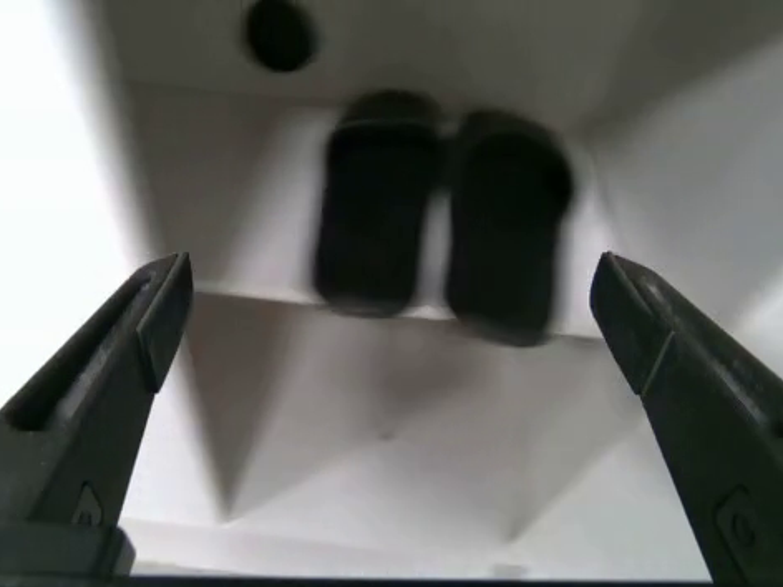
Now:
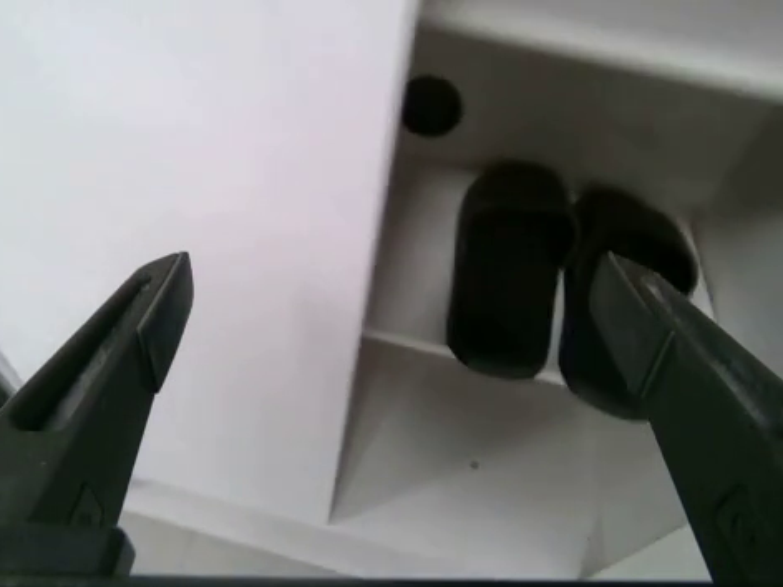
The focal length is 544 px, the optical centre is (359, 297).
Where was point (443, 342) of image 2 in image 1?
[311, 286]
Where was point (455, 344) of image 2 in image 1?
[322, 286]
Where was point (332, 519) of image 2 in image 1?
[229, 515]
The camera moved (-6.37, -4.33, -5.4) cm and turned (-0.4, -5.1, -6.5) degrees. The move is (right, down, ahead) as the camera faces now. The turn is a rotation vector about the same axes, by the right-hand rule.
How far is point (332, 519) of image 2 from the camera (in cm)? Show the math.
In image 1: (229, 515)
Lens distortion: small
With the camera's turn undone = (229, 515) rotated by (0.4, 5.1, 6.5) degrees = (256, 494)
Parallax in x = 256 - 332 = -76 px
Pixels from centre = 256 - 359 = -103 px
Depth = (focal length * move right - pixels from centre * move ahead) / parallax = (544 * (-6.37) - (-103) * (-5.4)) / (-76) = (-3465.28 - 556.2) / (-76) = -4021.48 / (-76) = 52.9 cm
